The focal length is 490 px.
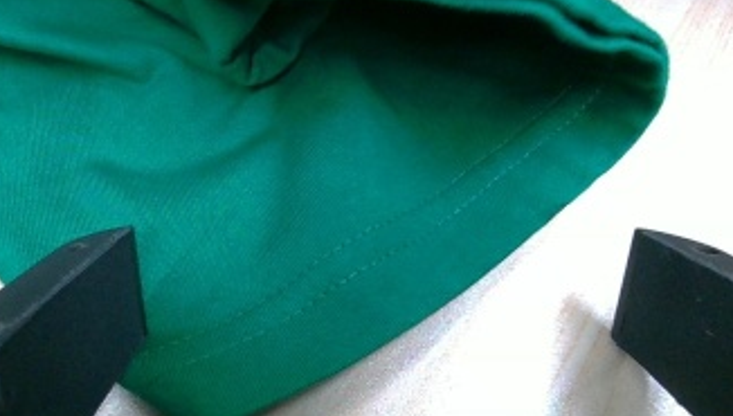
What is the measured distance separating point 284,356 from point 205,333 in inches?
0.58

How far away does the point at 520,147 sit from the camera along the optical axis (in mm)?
104

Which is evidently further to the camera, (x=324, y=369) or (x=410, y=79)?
(x=410, y=79)

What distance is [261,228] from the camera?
10.2 centimetres

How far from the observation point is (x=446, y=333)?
0.099m

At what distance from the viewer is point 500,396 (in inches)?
3.69

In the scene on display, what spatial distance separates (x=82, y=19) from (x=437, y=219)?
102 millimetres

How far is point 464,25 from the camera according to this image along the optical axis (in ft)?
0.383

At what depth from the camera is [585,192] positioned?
0.116 meters

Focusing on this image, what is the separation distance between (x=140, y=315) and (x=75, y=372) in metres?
0.018

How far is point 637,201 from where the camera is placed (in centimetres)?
11.5

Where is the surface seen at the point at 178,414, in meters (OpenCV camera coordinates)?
(-0.033, 0.036, 0.082)

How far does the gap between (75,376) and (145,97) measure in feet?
0.225

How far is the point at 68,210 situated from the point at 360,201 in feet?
0.193

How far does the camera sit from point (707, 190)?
0.117m

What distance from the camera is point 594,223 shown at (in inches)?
4.40

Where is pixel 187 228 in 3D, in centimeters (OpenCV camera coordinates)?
(-3.7, 0.4, 10.0)

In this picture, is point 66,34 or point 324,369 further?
point 66,34

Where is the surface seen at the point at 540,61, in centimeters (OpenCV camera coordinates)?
(3.9, -3.2, 11.1)

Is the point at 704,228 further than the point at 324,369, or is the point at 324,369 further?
the point at 704,228

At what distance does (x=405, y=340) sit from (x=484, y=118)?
0.165ft
